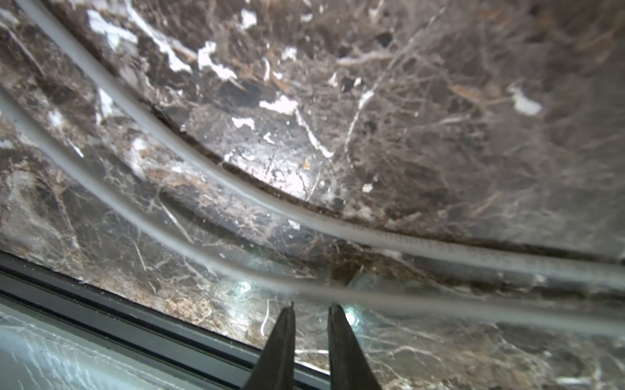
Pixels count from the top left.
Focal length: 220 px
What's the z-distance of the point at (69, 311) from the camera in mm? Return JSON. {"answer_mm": 161}
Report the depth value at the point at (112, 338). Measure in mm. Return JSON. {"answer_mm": 165}
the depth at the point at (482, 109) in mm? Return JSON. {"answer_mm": 65}
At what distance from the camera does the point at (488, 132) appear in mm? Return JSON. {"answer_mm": 66}
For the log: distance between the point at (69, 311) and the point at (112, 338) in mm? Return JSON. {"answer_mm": 35}
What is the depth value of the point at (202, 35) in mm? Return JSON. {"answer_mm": 74}
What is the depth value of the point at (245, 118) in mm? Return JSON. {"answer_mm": 81}
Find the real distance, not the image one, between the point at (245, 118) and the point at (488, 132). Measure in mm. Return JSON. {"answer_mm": 80}
